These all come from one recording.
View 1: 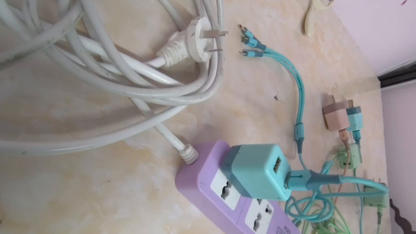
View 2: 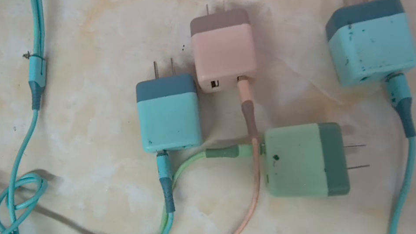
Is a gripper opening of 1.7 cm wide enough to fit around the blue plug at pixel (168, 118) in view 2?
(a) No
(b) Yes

(a) No

